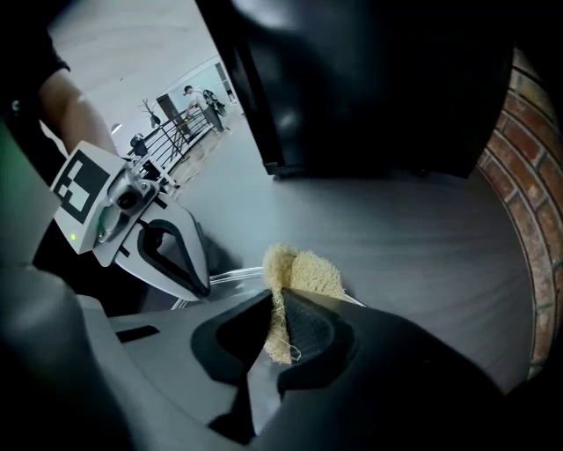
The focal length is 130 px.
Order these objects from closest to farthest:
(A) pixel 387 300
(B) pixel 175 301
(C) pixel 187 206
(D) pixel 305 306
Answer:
1. (D) pixel 305 306
2. (A) pixel 387 300
3. (B) pixel 175 301
4. (C) pixel 187 206

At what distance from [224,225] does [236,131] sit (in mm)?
460

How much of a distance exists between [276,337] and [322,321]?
0.219 feet

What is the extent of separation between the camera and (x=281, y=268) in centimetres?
11.5

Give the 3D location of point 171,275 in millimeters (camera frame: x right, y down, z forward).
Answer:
(-108, 52, 105)

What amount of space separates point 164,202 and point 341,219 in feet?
0.684

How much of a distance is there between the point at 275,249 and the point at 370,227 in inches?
4.80

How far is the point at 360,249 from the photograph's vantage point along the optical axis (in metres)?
0.138

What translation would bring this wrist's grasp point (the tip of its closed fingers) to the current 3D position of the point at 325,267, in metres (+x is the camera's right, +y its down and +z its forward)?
(0.047, -0.013, 0.004)

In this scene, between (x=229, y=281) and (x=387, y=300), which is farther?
(x=229, y=281)

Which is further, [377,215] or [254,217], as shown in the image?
[254,217]

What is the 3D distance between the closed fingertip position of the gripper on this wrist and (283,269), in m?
0.017

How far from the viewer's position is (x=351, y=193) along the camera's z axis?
18.1 centimetres

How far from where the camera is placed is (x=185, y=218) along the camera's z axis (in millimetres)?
123

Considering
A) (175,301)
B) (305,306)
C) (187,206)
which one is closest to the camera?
(305,306)

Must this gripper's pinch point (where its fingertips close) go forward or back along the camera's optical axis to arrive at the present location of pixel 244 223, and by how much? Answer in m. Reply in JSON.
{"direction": "forward", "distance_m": 0.090}

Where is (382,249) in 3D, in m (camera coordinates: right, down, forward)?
(0.119, 0.031, 0.130)

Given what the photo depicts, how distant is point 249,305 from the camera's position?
0.077 m

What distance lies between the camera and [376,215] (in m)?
0.153

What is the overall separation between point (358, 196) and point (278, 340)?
201 millimetres

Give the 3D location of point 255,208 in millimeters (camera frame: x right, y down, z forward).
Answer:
(-38, -23, 208)

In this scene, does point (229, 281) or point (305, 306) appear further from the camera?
point (229, 281)

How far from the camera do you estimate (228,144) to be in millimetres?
400

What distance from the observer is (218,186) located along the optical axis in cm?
27.1

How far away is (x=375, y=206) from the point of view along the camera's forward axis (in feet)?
0.526

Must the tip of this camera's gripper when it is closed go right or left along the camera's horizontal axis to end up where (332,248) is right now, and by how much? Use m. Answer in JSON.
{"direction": "right", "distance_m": 0.069}

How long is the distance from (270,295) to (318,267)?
0.047m
